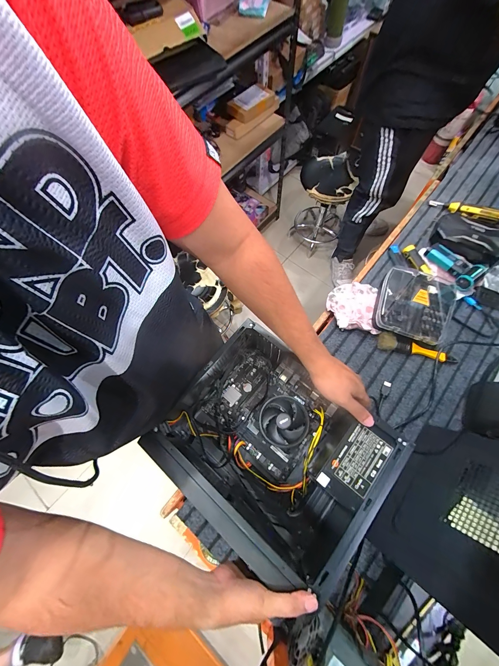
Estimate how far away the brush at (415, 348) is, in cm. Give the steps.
Edges: (377, 342), (455, 358)
Actual size across the line of sight ≈ 19.2 cm
Size in pixels = sqrt((455 - 377)^2 + (358 - 342)^2) = 80 px
Focal length ≈ 260 px
Distance from the camera = focal length * actual size / size in pixels = 260 * 19.2 / 80 = 62.4 cm
